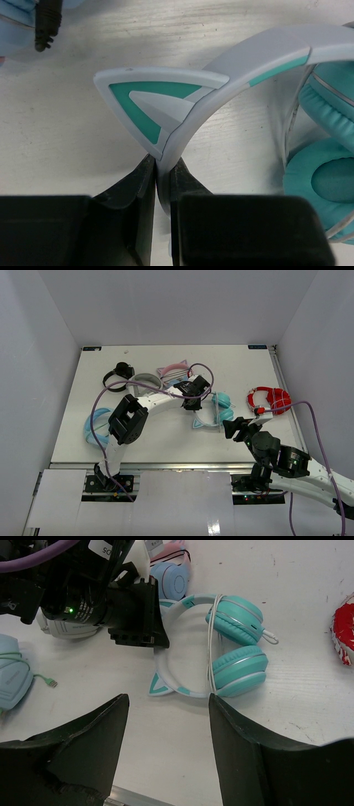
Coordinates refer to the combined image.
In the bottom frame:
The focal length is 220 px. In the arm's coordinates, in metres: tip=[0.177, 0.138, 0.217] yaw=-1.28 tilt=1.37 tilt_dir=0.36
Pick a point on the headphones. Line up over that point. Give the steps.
Headphones: pixel (166, 675)
Going straight down, the gripper lands at: (217, 746)
Offset right in the picture ≈ -0.071 m
Offset up in the picture ≈ 0.113 m
Picture right, in the arm's axes = (cos(yaw), sin(yaw)) = (cos(-1.28), sin(-1.28)) = (0.287, -0.958)
Picture up, in the arm's axes = (-sin(yaw), cos(yaw)) = (0.958, 0.287)
Move = offset right × picture right + offset up × picture up = -0.071 × (0.287, -0.958) + 0.113 × (0.958, 0.287) = (0.088, 0.100) m
New position = tip + move = (0.177, 0.138) + (0.088, 0.100) = (0.265, 0.238) m
Distance to move = √(0.088² + 0.100²) = 0.133 m
Lined up before the move (within 0.02 m)? 0.133 ≥ 0.02, so no
